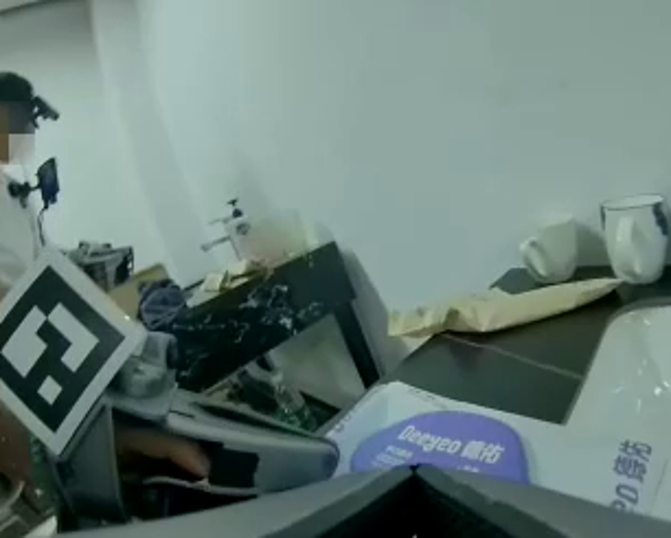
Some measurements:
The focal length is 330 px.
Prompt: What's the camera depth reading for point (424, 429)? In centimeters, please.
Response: 18 cm.

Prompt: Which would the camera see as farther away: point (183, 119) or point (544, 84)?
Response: Point (183, 119).

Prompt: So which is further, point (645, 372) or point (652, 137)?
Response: Point (652, 137).

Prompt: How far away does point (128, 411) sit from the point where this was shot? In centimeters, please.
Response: 13 cm.

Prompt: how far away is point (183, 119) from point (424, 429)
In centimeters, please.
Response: 145 cm.

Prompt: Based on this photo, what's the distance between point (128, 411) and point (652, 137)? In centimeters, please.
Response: 52 cm.

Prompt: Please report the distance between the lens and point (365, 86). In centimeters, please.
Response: 57 cm.

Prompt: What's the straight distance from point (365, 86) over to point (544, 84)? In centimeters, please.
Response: 32 cm.

